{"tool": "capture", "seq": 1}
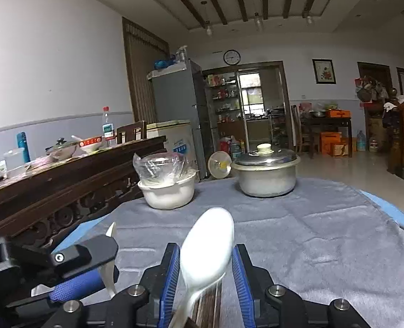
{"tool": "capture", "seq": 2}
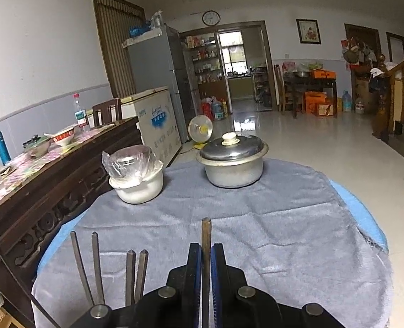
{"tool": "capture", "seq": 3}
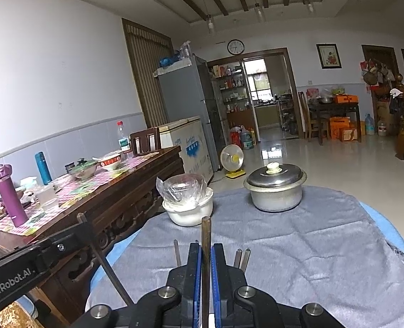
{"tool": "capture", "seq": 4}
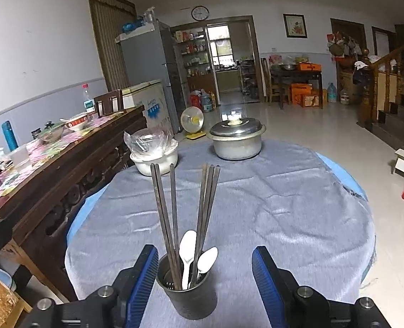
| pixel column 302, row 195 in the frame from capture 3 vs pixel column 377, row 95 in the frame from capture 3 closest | pixel column 302, row 195 in the frame from capture 3 |
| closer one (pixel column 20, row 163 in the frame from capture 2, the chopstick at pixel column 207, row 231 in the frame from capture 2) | chopstick at pixel column 207, row 231 in the frame from capture 2 |
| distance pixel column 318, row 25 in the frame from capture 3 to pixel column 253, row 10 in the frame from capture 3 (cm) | 153.7 |
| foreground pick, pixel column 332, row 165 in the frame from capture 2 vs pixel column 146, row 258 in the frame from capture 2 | pixel column 146, row 258 in the frame from capture 2 |
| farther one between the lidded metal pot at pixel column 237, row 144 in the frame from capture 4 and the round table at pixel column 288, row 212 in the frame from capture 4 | lidded metal pot |
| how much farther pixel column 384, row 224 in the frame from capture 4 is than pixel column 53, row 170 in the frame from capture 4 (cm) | 47.4 |
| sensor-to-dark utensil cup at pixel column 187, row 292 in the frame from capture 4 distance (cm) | 24.4 |
